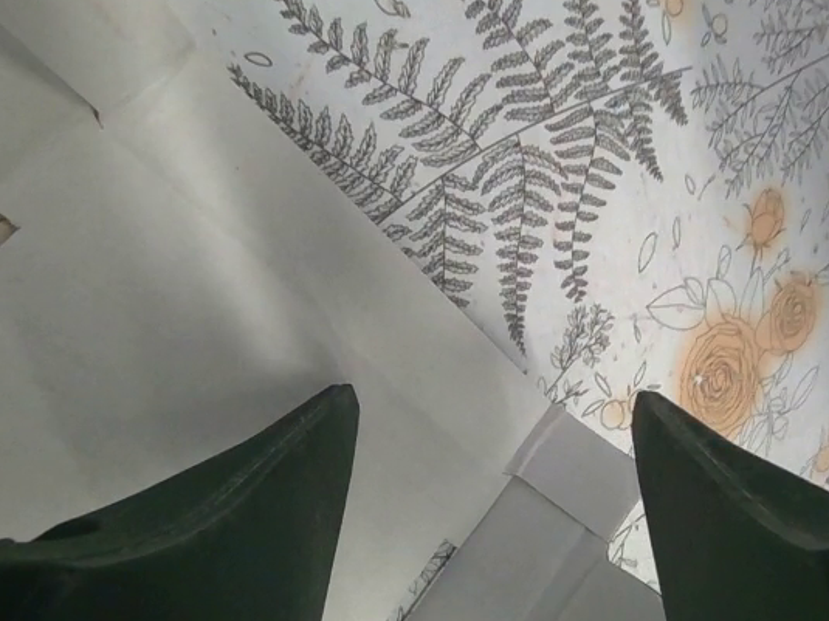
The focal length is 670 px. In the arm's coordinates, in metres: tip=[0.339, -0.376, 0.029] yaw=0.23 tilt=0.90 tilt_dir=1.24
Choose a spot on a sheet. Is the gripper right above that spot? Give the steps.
Sheet: pixel (755, 209)
Where the gripper would land: (449, 382)
Error right in the picture ≈ 0.116 m
Error up in the picture ≈ 0.044 m
Picture right, in the arm's axes = (cos(yaw), sin(yaw)) = (cos(0.23), sin(0.23)) = (0.974, 0.228)
Picture up, in the arm's axes = (-sin(yaw), cos(yaw)) = (-0.228, 0.974)
Move = error right × picture right + error up × picture up = 0.116 × (0.974, 0.228) + 0.044 × (-0.228, 0.974) = (0.103, 0.069) m
Goal = tip + move = (0.339, -0.376) + (0.103, 0.069) = (0.442, -0.307) m
Distance to move = √(0.103² + 0.069²) = 0.124 m
Lined up (within 0.02 m)? 0.124 ≥ 0.02, so no
